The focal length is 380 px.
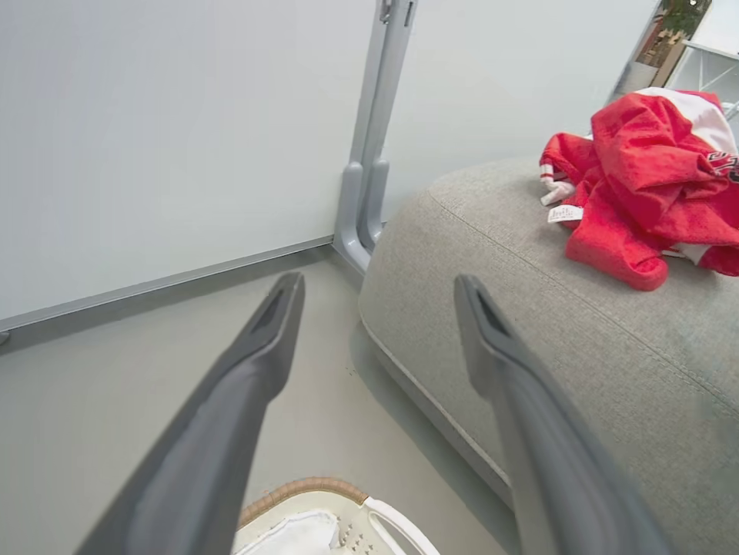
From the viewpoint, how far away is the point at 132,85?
1.338 feet

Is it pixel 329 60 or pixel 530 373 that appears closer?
pixel 530 373

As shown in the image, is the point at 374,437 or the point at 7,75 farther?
the point at 374,437

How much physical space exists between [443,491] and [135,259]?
21.32 inches

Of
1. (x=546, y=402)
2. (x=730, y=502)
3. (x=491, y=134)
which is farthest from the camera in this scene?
(x=491, y=134)

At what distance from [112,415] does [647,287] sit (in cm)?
62.8

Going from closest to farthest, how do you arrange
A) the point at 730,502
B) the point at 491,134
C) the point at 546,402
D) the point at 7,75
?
the point at 546,402 → the point at 730,502 → the point at 7,75 → the point at 491,134

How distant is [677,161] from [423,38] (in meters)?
0.475

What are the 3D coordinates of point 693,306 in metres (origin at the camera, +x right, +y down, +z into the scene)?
(0.284, 0.025, 0.324)

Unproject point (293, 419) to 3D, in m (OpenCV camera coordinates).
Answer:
(-0.107, 0.202, 0.540)

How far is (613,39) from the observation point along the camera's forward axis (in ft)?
3.259

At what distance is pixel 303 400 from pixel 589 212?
445mm

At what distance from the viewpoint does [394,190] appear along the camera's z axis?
825 millimetres

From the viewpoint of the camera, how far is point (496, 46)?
0.737 meters

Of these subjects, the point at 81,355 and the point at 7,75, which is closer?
the point at 7,75

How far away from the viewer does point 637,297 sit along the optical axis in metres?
0.331

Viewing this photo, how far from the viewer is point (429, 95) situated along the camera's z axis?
2.342ft

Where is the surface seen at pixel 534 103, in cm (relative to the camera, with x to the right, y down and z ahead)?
(42.5, -44.7, 94.8)

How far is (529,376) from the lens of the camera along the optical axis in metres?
0.075

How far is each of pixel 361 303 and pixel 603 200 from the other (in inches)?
12.92

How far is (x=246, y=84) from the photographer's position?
488mm

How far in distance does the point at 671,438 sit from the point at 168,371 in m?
0.594

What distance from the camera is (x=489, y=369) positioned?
0.083 m
